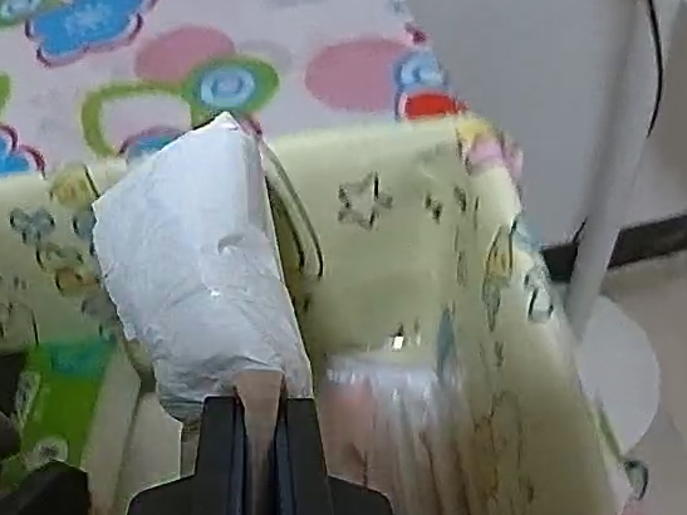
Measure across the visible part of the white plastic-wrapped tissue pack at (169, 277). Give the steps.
Actual size ≈ 3.3 cm
Edges: (107, 292), (277, 252)
Apparent size = sqrt((277 - 107)^2 + (292 - 252)^2) = 175 px
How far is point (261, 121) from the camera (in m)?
0.353
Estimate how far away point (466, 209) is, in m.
0.181
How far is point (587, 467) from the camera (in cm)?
12.0
